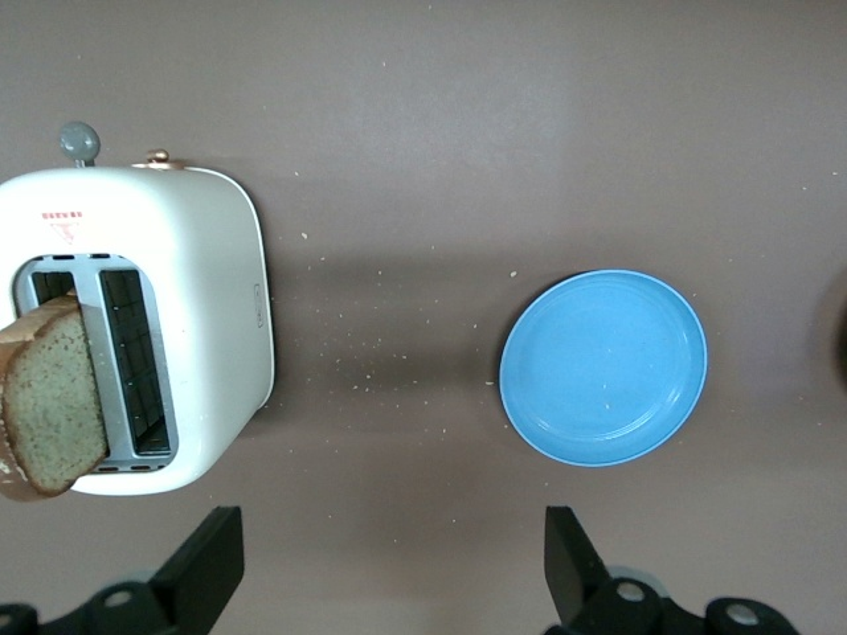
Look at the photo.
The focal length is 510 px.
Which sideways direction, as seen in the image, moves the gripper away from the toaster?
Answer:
right
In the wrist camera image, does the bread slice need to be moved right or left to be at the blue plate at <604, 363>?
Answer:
right
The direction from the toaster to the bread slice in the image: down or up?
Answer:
down
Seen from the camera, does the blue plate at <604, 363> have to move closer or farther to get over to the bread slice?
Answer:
closer
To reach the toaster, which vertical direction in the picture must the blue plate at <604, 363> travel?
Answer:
up
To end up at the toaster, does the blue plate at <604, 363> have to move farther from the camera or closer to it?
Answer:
closer
